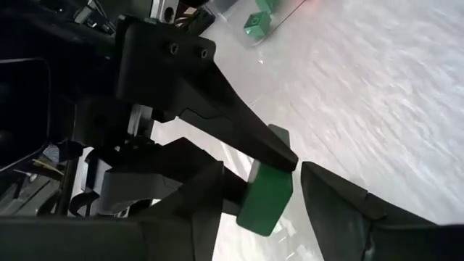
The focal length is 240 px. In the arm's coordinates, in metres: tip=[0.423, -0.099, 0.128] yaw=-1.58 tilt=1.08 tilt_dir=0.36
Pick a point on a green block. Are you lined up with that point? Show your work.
Green block: pixel (267, 197)
Going straight down, the gripper lands at: (255, 173)
Gap right in the image ~ 0.009 m
Gap up in the image ~ -0.016 m
Image right, in the arm's axes = (cos(yaw), sin(yaw)) = (cos(-1.58), sin(-1.58)) = (-0.009, -1.000)
Image up, in the arm's axes = (-sin(yaw), cos(yaw)) = (1.000, -0.009)
Move = gap right * image right + gap up * image up = 0.009 * (-0.009, -1.000) + (-0.016) * (1.000, -0.009) = (-0.016, -0.009) m
New position = tip + move = (0.423, -0.099) + (-0.016, -0.009) = (0.407, -0.108) m
Distance to move = sqrt((-0.016)**2 + (-0.009)**2) = 0.018 m
Lined up (within 0.02 m)? 0.018 < 0.02, so yes
